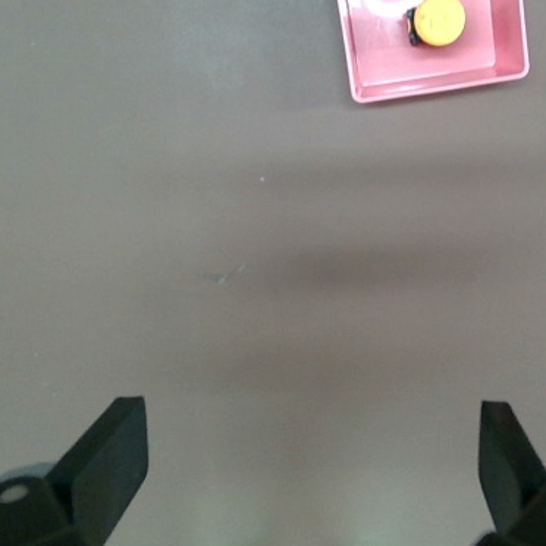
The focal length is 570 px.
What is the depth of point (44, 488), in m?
0.111
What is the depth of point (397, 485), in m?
0.625
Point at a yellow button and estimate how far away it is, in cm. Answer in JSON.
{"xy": [438, 15], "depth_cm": 43.6}
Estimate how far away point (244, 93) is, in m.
0.525
